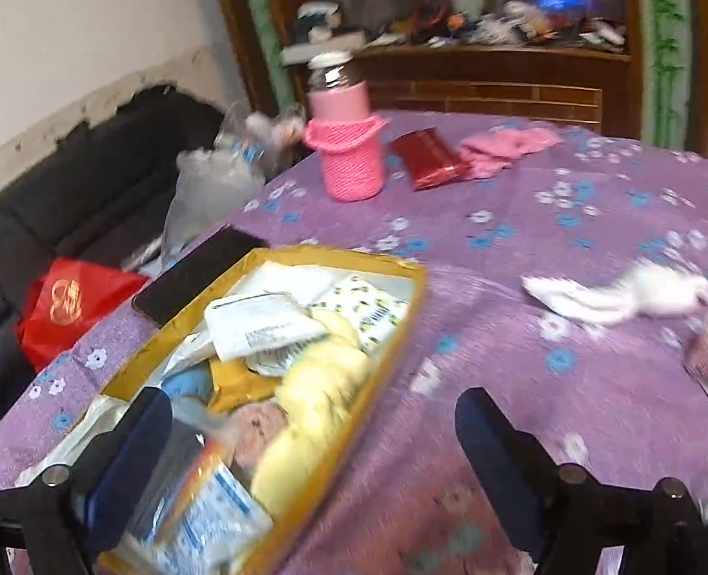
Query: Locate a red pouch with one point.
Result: x=429, y=160
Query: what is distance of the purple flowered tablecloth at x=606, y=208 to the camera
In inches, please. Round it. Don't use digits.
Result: Sixteen inches.
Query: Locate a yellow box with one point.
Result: x=384, y=357
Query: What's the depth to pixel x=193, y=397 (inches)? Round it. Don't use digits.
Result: Ten inches.
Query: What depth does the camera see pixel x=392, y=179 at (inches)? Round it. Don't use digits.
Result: Twenty-one inches.
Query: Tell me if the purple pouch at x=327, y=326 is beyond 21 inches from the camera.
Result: Purple pouch not visible.
